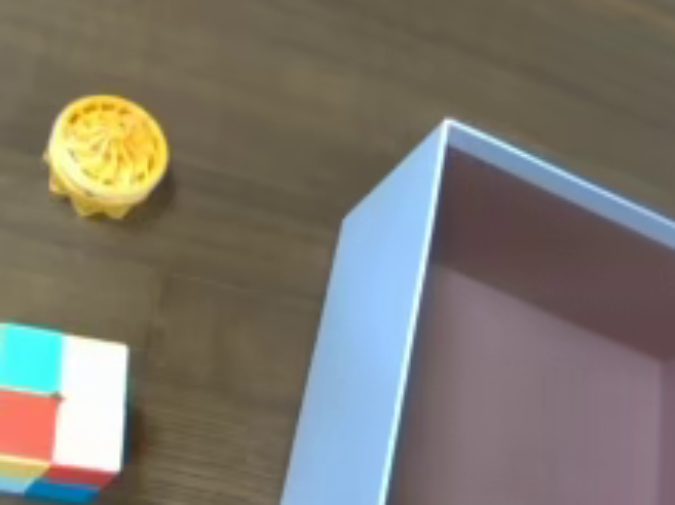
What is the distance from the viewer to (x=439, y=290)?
50.5cm

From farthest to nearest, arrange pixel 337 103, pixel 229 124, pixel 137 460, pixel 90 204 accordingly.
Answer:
1. pixel 337 103
2. pixel 229 124
3. pixel 90 204
4. pixel 137 460

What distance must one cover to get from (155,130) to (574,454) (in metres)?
0.250

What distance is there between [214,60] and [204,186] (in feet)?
0.245

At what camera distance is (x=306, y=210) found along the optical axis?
0.491 metres

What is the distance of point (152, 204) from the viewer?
0.452 m

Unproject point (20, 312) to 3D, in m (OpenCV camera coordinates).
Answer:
(-0.132, 0.025, 0.400)

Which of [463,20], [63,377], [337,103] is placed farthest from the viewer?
[463,20]

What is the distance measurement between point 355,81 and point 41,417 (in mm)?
276

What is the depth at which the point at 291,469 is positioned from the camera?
1.382 ft

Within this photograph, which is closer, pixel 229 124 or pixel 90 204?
pixel 90 204

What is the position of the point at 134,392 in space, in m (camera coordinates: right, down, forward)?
(-0.085, 0.058, 0.408)

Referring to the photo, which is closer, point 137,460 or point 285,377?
point 137,460

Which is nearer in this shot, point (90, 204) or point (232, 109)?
point (90, 204)

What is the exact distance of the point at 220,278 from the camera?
0.452m

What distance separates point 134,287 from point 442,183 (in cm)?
14.4

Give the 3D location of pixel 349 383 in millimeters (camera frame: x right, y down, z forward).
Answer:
(3, 52, 399)

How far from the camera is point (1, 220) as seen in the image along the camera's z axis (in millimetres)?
414

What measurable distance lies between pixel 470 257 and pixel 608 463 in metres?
0.119

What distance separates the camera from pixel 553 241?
48.5 cm

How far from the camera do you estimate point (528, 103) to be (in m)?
0.592

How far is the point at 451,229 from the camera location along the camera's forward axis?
49.1cm

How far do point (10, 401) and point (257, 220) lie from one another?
174 mm
